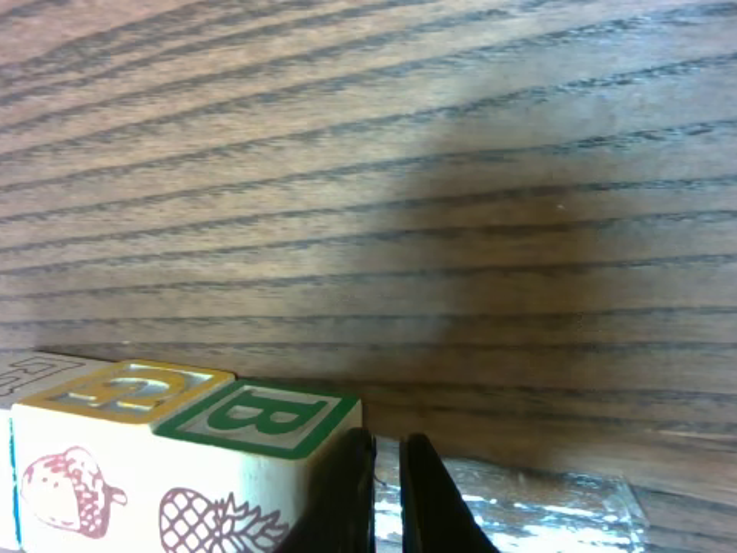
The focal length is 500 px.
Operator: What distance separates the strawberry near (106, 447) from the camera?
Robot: 3.6 in
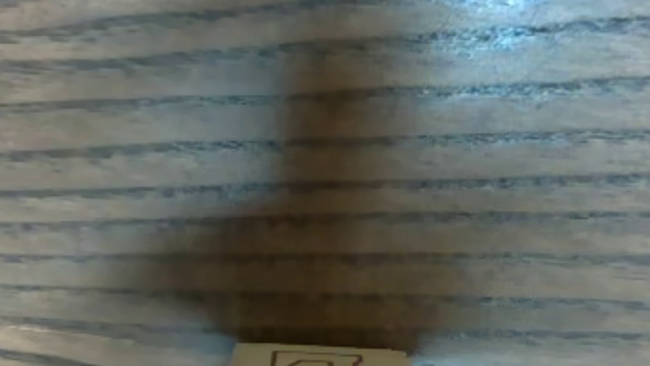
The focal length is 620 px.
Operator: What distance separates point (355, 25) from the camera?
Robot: 4.0 in
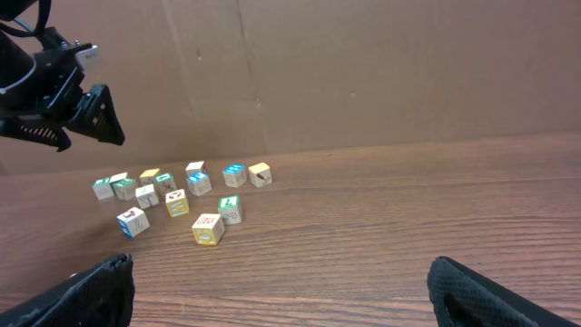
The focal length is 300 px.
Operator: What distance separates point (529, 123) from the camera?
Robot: 21.8 in
